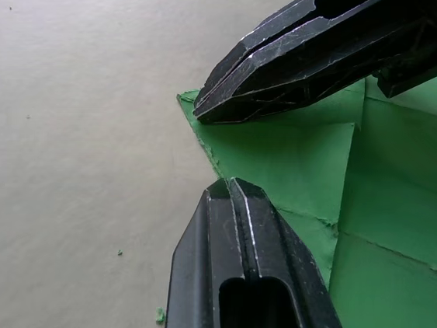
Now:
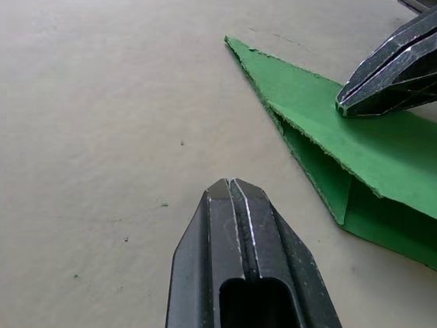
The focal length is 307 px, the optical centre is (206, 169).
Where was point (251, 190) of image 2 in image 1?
on the gripper
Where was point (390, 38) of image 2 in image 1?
moved
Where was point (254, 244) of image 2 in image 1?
on the gripper
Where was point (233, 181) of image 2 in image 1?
on the gripper
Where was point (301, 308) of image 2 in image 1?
on the gripper
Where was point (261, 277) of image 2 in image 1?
on the gripper
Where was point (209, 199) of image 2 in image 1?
on the gripper
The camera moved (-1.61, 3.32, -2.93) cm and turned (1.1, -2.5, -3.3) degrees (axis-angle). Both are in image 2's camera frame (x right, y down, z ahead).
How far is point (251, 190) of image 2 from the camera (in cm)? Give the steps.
In image 1: it moves with the camera, so can't triangulate
Depth: about 8.0 cm
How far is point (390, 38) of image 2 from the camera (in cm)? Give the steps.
In image 1: it moved, so can't triangulate
Depth: about 11.9 cm
